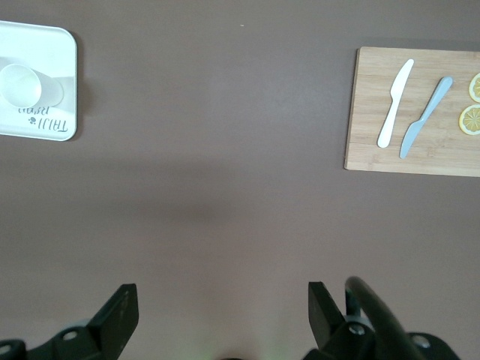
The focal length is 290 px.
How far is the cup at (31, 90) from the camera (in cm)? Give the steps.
Physical size ≈ 7.0 cm
Opposite edges: (31, 69), (31, 106)
Size in the image = 106 - 69 = 37 px
Distance from the camera = focal length · physical size / size in the image = 290 · 7.0 / 37 = 54.9 cm
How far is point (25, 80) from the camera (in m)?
0.55
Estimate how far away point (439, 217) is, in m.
0.62
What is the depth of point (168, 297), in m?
0.67
